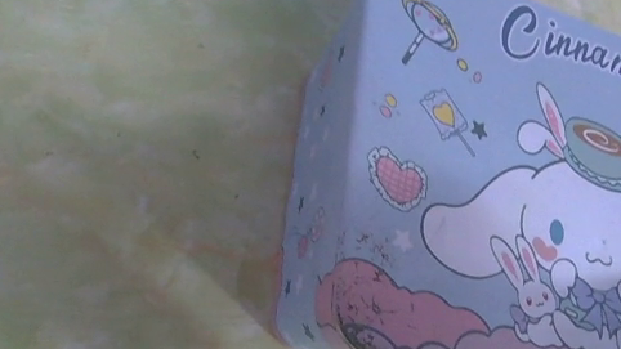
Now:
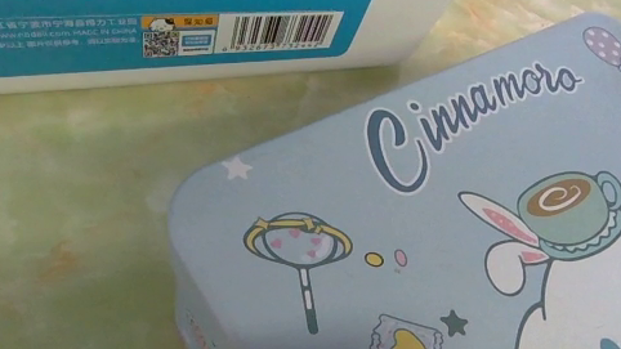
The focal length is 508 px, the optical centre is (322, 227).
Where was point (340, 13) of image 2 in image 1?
out of view
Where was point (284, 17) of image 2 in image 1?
out of view
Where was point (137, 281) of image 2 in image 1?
[268, 8]
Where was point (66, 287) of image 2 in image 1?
out of view
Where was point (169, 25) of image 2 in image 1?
out of view
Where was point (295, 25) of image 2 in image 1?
out of view
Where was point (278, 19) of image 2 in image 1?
out of view
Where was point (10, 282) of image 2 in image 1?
out of view
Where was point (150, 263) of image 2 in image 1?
out of view
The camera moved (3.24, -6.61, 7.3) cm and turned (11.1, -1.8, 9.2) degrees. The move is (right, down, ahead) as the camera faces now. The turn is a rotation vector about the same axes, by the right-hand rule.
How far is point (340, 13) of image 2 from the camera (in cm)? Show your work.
Match in image 1: out of view, so can't triangulate
Estimated depth ≈ 19.0 cm
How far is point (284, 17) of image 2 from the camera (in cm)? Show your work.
Match in image 1: out of view, so can't triangulate
Estimated depth ≈ 18.3 cm
